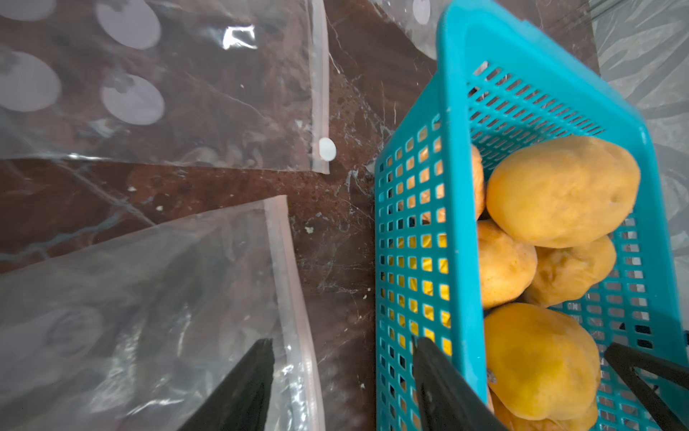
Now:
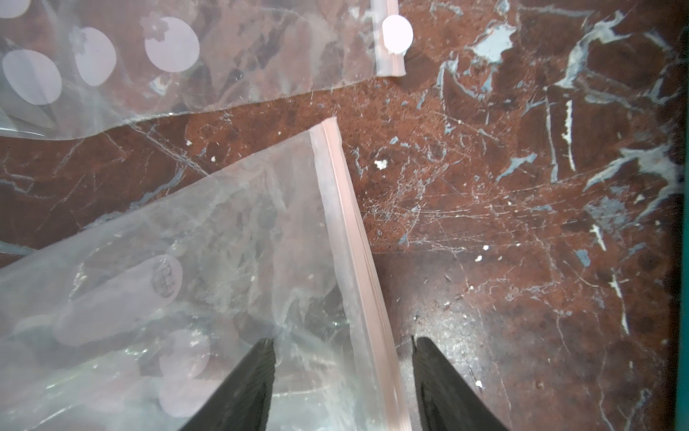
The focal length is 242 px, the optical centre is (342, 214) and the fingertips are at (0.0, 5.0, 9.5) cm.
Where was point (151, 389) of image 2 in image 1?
out of view
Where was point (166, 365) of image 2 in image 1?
out of view
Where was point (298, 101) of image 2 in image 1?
[250, 173]
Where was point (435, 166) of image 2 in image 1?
[343, 234]
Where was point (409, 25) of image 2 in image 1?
[334, 145]
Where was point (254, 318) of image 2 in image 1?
[184, 363]
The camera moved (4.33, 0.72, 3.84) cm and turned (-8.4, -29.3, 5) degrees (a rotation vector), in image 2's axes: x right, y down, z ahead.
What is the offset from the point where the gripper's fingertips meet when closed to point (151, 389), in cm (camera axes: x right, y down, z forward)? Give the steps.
In image 1: out of view, so can't triangulate
Depth ≈ 11.8 cm
Right of the camera ≈ -9.4 cm
Down from the camera ≈ 8.1 cm
From the fingertips = (right, down, depth) - fingertips = (-9.4, 8.1, 11.8) - (0.0, 5.0, 9.5) = (-9.4, 3.1, 2.3) cm
Between the fingers? no
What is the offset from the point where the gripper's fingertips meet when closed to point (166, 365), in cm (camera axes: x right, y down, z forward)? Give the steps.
In image 1: out of view, so can't triangulate
Depth ≈ 11.8 cm
Right of the camera ≈ -8.7 cm
Down from the camera ≈ 7.0 cm
From the fingertips = (right, down, depth) - fingertips = (-8.7, 7.0, 11.8) - (0.0, 5.0, 9.5) = (-8.7, 2.0, 2.3) cm
Between the fingers? no
